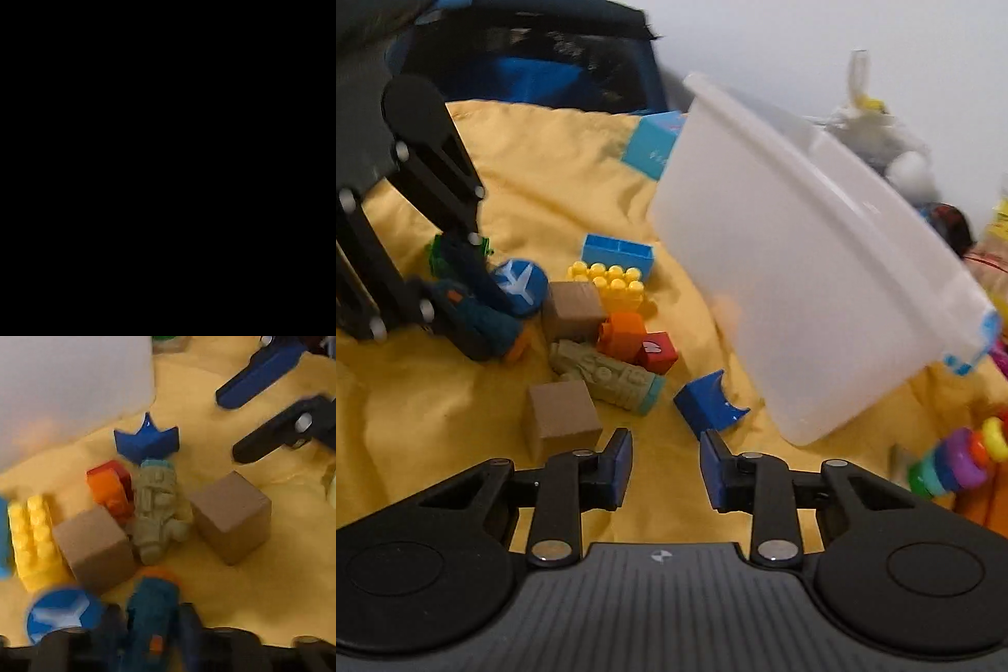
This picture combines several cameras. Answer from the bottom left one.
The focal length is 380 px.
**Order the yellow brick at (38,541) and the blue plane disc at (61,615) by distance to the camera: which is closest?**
the blue plane disc

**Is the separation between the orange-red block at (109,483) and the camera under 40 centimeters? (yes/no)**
yes

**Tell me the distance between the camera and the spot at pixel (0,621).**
17.6 centimeters

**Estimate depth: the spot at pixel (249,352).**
35.2 centimeters

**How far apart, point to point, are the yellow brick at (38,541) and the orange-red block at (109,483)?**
4.9 centimeters

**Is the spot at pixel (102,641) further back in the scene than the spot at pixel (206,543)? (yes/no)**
no

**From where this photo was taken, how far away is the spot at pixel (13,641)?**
16.7 centimeters

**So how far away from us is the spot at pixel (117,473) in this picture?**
22.4 centimeters

